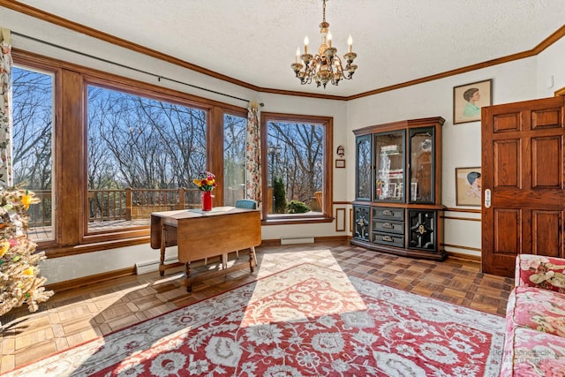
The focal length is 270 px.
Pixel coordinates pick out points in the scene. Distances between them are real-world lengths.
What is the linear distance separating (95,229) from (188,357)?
200 cm

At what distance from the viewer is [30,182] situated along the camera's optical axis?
8.16ft

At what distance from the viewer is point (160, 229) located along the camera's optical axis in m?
2.88

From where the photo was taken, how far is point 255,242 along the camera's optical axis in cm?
299

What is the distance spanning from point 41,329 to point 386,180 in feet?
13.2

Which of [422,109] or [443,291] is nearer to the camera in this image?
[443,291]

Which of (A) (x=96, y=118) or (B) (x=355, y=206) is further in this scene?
(B) (x=355, y=206)

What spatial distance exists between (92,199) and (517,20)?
4456 mm

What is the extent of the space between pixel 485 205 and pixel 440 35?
73.0 inches

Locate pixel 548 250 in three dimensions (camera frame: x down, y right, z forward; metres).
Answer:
(0.61, 2.63, 2.72)

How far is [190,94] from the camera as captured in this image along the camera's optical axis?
348 cm

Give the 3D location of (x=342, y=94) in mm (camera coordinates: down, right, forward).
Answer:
(-1574, 1008, 4574)

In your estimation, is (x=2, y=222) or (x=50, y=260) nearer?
(x=2, y=222)

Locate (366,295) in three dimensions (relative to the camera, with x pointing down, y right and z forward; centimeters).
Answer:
(94, 74, 242)

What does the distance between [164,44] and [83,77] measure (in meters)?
0.86

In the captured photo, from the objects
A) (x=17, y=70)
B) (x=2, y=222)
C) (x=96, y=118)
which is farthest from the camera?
(x=96, y=118)

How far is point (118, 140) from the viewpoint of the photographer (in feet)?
9.99

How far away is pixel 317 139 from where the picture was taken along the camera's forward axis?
15.6ft

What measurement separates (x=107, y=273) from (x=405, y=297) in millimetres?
2866

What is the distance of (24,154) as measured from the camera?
2.46 meters

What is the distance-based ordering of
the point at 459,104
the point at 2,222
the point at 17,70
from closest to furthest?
the point at 2,222
the point at 17,70
the point at 459,104

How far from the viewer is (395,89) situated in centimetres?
420

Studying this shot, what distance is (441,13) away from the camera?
94.0 inches
